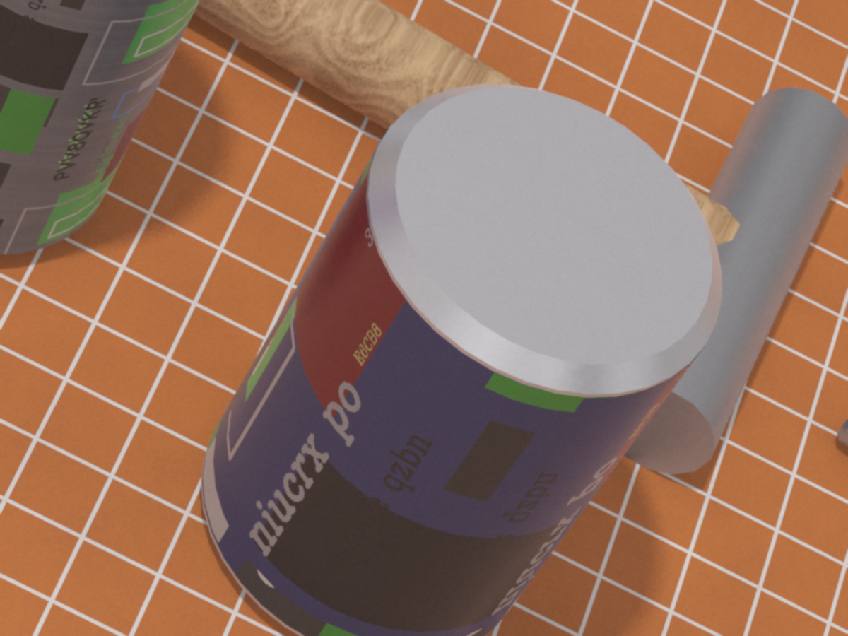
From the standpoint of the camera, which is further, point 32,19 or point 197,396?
point 197,396

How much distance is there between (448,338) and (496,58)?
21.2 cm

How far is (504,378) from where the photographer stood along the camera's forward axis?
65.2 cm

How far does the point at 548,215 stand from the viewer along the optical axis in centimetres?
67.3

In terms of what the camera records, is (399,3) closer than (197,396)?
No

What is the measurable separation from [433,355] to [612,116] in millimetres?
212

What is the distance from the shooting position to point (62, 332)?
755 millimetres

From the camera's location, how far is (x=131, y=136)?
748 millimetres

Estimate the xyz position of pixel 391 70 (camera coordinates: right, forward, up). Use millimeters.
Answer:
(-8, 805, 57)

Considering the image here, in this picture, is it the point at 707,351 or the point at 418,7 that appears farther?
the point at 418,7

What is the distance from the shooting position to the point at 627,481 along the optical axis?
0.789 metres

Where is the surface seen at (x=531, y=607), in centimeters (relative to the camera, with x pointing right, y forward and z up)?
(2.3, 75.8, -6.3)

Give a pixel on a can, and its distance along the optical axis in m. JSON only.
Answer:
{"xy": [459, 367], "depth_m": 0.654}

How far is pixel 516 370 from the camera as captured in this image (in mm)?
651

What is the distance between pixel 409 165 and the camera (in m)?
0.667

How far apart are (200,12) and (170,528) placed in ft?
0.455

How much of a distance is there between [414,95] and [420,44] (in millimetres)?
12

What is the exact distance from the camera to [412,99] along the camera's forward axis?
2.645ft
